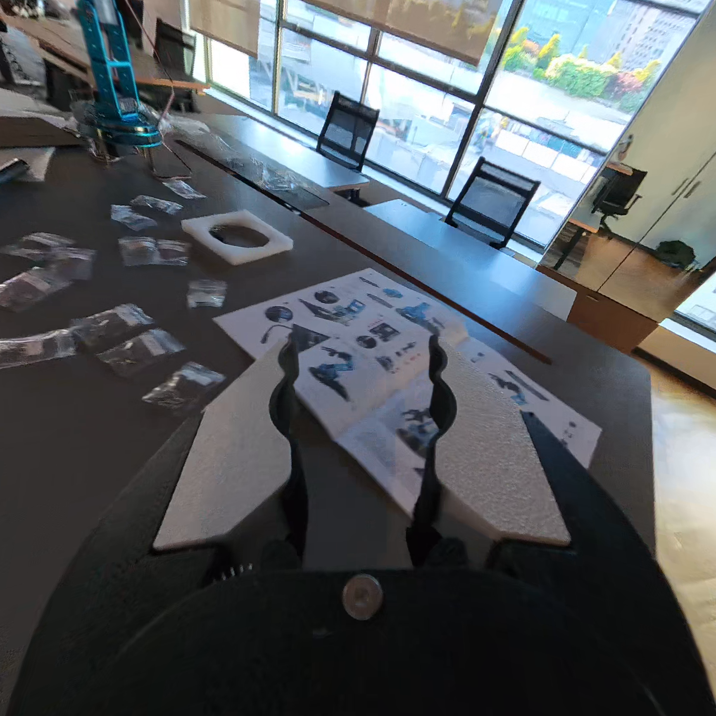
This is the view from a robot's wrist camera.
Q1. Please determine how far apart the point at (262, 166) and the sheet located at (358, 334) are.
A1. 0.57 m

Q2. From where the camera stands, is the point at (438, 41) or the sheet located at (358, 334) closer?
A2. the sheet located at (358, 334)

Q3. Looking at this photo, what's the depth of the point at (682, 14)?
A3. 2.14 m

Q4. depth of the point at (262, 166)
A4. 0.76 m

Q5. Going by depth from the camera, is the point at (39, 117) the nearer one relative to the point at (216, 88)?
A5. yes

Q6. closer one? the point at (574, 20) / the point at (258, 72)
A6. the point at (574, 20)

